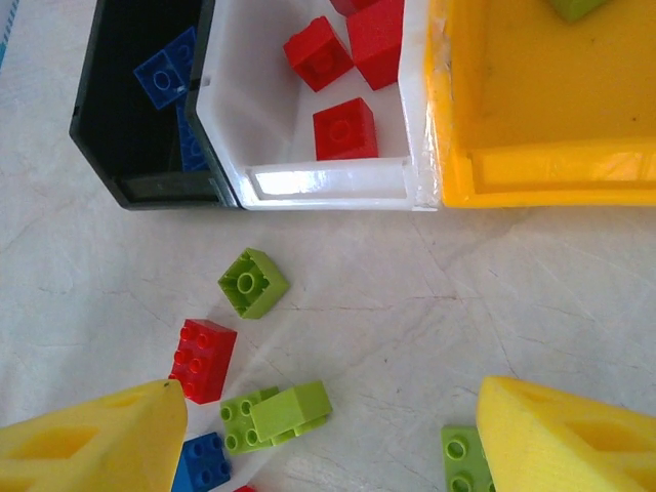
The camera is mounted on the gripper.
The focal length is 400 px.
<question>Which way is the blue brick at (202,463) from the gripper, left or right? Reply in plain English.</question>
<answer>Pretty sure it's left.</answer>
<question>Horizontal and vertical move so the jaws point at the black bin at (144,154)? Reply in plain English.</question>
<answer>Move the gripper 141 mm left and 0 mm up.</answer>
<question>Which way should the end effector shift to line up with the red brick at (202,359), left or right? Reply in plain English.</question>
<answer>Left, no doubt.</answer>
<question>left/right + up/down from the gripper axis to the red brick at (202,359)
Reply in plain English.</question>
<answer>The in-plane displacement from the gripper axis to the red brick at (202,359) amounts to 80 mm left and 105 mm down.</answer>
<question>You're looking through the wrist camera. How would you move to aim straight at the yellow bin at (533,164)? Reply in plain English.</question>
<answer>I'd say 83 mm right and 31 mm up.</answer>
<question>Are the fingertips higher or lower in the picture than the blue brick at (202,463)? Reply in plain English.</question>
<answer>The fingertips are higher in the picture.</answer>
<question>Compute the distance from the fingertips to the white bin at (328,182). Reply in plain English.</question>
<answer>Close to 137 mm.</answer>
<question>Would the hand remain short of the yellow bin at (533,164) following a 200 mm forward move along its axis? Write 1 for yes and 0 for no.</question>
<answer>0</answer>
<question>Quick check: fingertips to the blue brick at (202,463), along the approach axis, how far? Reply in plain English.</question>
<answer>93 mm more.</answer>
